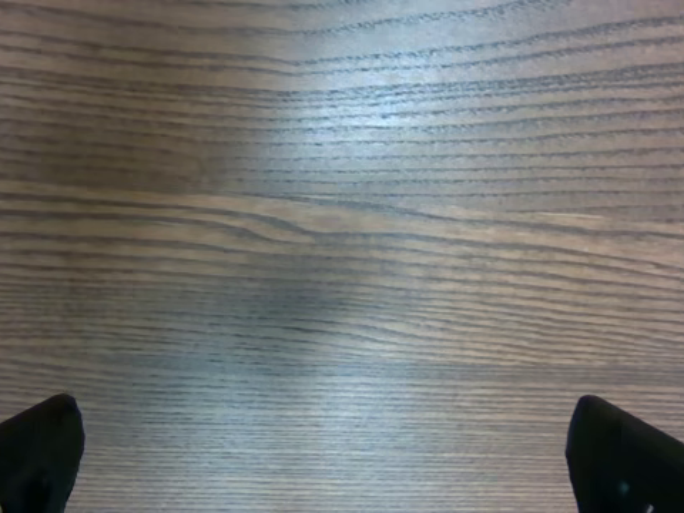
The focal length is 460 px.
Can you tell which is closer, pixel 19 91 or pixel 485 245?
pixel 19 91

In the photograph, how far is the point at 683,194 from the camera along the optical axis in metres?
0.212

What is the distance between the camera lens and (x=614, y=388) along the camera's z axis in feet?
0.786

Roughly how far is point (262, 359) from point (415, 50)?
0.143 m

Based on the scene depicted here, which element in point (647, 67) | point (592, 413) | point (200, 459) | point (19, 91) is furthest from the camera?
point (200, 459)

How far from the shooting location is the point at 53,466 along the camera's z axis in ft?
0.274

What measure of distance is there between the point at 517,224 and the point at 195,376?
157mm

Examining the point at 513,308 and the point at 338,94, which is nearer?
the point at 338,94

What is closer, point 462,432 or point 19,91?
point 19,91

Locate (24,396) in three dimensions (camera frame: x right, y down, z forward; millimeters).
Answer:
(-140, 62, 195)

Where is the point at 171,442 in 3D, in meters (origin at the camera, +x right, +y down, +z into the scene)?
(-0.080, 0.087, 0.212)

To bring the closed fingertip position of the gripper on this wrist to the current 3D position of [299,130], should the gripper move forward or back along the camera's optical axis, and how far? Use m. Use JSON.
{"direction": "forward", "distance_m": 0.084}

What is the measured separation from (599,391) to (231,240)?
19.7 centimetres

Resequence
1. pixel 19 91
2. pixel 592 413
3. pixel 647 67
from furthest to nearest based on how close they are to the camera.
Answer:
pixel 647 67 > pixel 19 91 > pixel 592 413

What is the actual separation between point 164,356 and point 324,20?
152 mm

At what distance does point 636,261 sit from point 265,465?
20.0 cm

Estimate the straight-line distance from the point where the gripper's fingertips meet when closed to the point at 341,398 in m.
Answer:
0.128

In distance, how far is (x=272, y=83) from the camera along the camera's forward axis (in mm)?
173

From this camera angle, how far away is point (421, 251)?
20.2 centimetres

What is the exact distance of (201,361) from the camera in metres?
0.202

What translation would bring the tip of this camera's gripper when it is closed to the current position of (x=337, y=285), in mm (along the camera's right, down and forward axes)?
(4, -21, 105)

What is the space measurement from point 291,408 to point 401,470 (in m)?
0.069

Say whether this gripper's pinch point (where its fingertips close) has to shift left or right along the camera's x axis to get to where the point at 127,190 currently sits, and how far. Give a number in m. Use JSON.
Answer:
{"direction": "left", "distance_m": 0.077}

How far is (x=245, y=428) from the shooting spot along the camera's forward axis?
0.708 ft

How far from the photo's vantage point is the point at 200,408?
20.9 centimetres

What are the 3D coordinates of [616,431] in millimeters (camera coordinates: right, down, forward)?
(45, 29, 78)

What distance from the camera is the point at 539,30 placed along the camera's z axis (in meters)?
0.182
